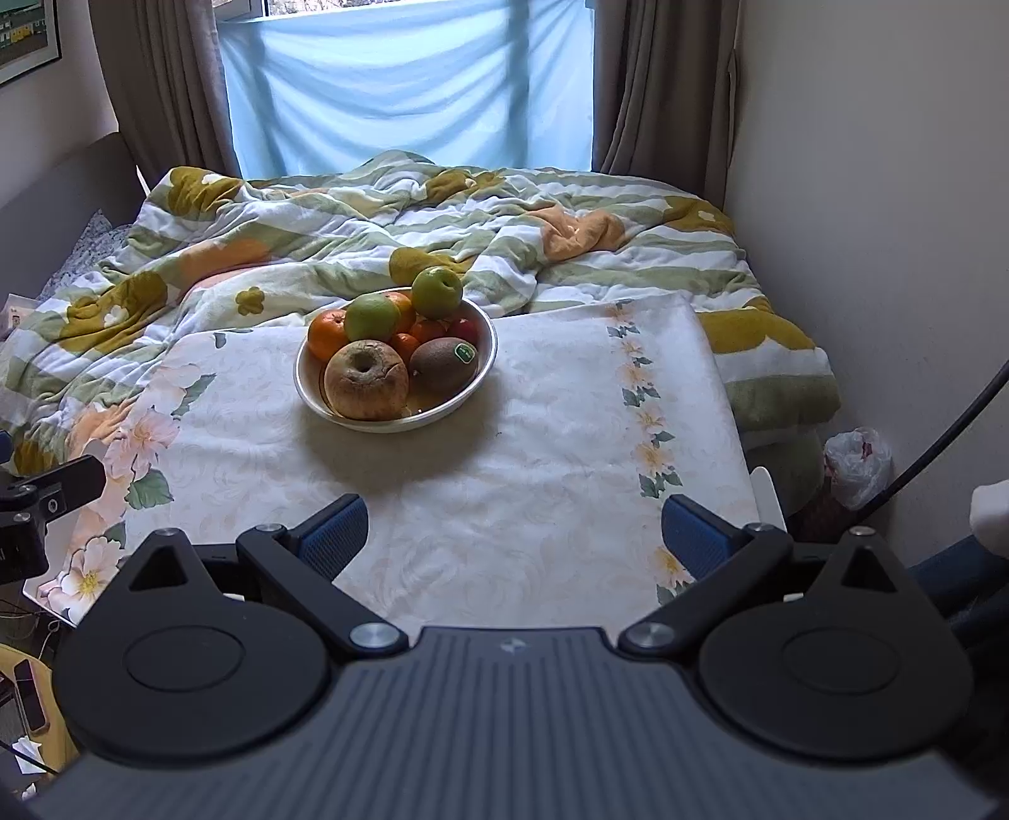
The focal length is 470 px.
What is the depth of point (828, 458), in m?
0.696
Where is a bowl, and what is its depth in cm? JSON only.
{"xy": [309, 368], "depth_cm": 42.8}
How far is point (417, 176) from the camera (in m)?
1.201
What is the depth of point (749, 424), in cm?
58.6
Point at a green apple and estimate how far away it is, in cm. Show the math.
Pixel: (436, 294)
Edges: (437, 266), (437, 318)
Size in pixels = 318 − 266 = 52 px
True size ≈ 5.2 cm
Depth = focal length × true size / size in pixels = 470 × 5.2 / 52 = 47.0 cm
